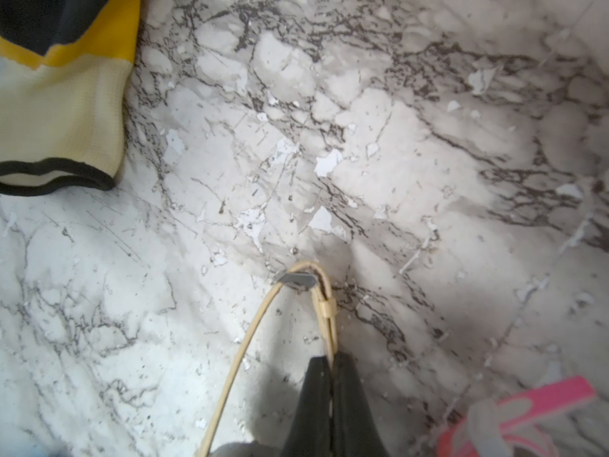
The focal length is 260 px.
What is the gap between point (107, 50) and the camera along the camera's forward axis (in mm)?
136

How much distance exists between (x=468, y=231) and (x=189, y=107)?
13.8 centimetres

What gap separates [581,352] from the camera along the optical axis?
7.6 centimetres

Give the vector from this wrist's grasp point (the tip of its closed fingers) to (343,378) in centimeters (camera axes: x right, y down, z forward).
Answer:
(0.4, -0.7, -1.8)

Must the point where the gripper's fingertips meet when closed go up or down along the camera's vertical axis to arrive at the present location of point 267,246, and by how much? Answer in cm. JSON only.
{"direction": "up", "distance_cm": 4.3}

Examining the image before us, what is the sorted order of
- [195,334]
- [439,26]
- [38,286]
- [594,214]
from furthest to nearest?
1. [38,286]
2. [195,334]
3. [439,26]
4. [594,214]

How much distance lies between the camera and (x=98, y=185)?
138 millimetres

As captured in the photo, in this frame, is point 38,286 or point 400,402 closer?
point 400,402

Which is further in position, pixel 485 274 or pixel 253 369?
pixel 253 369

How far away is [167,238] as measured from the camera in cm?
13.1

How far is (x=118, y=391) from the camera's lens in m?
0.132

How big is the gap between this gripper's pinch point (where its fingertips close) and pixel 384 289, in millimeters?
37

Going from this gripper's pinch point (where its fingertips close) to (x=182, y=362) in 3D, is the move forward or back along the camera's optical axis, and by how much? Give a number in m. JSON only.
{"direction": "forward", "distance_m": 0.027}

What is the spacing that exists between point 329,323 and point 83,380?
13.5 centimetres

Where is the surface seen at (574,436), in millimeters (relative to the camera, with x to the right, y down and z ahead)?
(86, 62, 75)

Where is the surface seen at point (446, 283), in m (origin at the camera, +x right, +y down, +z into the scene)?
(0.052, 0.019, 0.090)

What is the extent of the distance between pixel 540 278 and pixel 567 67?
7.1cm

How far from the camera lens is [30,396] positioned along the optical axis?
0.150 m

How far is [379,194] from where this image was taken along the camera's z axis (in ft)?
0.330

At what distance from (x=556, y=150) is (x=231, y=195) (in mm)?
128

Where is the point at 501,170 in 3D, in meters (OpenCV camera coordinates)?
(0.072, -0.020, 0.087)

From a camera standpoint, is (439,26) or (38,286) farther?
(38,286)

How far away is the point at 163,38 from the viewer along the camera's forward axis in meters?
0.143

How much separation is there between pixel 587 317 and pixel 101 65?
226 millimetres

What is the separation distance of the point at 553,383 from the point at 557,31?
115 millimetres

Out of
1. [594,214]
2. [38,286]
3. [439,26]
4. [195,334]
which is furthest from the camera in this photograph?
[38,286]

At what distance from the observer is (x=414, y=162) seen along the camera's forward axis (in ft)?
0.319
